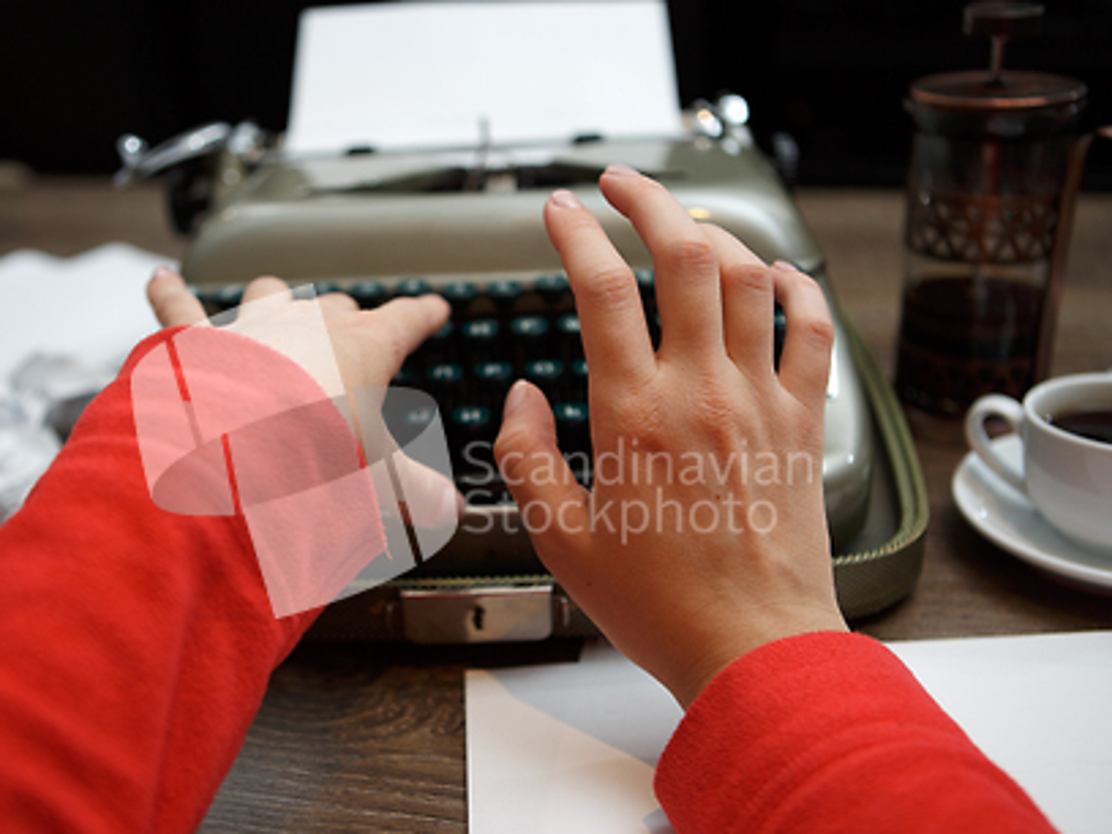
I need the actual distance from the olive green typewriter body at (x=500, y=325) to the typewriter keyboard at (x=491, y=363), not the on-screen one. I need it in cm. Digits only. 2.0
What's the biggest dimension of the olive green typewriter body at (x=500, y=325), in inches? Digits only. 12.7
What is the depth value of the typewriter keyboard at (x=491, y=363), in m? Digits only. 0.470
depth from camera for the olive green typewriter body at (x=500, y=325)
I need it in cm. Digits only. 48.2
